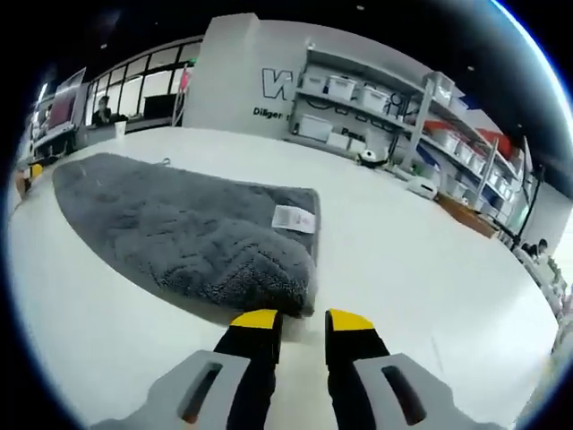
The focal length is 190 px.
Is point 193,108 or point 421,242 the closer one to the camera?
point 421,242

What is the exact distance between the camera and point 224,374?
54mm

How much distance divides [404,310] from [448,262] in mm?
204

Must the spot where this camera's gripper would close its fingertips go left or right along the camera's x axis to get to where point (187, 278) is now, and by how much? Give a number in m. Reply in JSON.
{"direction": "left", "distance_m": 0.089}

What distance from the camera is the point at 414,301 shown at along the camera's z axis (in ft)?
0.55

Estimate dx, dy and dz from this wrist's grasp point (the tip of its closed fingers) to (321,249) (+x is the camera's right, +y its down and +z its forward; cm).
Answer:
(1.7, -2.5, 8.7)

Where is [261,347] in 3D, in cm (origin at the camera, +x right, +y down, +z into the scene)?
(-1.5, 5.3, 6.8)

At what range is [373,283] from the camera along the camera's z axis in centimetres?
18.2

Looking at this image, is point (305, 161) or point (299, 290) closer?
point (299, 290)

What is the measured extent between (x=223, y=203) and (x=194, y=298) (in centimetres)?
15.1

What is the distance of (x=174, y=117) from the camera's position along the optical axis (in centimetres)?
205.0

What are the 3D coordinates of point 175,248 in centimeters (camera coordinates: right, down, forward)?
(-10.5, 2.2, 13.9)

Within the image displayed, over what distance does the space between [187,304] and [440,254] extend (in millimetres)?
389

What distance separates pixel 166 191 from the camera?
222 mm

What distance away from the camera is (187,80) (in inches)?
70.07

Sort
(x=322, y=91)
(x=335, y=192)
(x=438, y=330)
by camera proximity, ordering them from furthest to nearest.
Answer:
(x=322, y=91) → (x=335, y=192) → (x=438, y=330)

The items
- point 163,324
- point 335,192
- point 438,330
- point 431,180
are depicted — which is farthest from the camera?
point 431,180

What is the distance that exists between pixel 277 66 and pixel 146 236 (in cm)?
285.5

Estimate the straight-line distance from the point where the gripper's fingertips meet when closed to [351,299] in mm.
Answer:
50

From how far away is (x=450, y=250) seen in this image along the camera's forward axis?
12.25 inches

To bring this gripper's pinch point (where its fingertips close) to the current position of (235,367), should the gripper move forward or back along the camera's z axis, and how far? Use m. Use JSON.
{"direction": "back", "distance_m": 0.070}

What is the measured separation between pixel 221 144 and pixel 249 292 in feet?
2.08

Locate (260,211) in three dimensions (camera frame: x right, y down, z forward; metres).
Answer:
(-0.048, -0.015, 0.242)

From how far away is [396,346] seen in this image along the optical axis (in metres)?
0.12

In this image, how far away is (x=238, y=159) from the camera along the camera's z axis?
45.8 centimetres

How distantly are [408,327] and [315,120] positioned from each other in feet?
7.50

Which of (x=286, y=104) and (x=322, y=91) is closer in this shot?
(x=322, y=91)
